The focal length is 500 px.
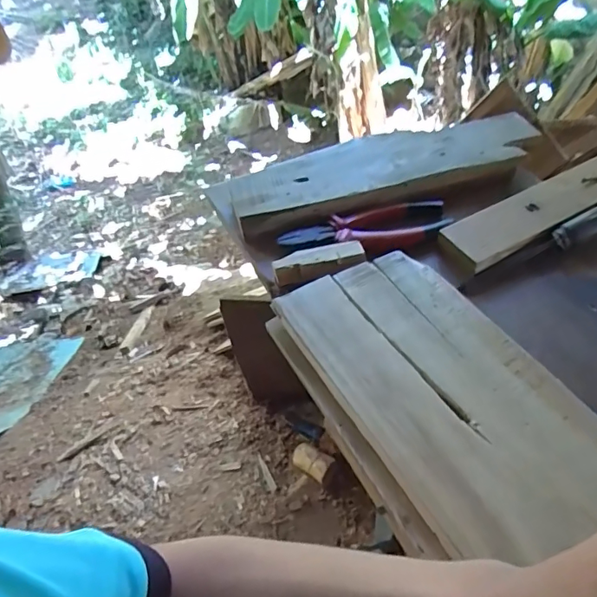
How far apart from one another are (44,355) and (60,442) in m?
0.55

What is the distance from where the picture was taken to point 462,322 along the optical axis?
1.380 ft

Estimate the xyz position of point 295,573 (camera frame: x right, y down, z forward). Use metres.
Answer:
(-0.002, 0.140, 0.250)

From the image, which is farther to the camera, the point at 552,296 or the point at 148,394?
the point at 148,394

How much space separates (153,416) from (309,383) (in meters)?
1.08

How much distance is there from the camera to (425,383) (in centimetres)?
38.2

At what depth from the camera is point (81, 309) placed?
264.1cm

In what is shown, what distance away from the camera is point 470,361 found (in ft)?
1.30

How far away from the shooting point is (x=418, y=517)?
33.2cm

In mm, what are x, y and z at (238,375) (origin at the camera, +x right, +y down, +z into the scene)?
(-174, 226, 1450)

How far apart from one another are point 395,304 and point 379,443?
0.13m

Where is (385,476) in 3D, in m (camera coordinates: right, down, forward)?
(0.062, 0.126, 0.350)

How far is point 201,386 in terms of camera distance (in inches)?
56.76

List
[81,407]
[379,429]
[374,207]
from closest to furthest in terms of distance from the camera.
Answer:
[379,429]
[374,207]
[81,407]

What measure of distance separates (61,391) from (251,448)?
73.6cm

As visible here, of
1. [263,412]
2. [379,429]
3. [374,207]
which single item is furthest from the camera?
[263,412]

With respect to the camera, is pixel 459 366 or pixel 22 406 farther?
pixel 22 406

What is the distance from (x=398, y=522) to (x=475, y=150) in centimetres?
42.8

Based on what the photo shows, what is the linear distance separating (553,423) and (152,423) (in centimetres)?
117.6

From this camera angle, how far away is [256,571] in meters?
0.26

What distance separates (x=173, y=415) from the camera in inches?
53.55

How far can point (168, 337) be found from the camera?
1.92 metres

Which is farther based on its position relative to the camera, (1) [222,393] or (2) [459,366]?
(1) [222,393]
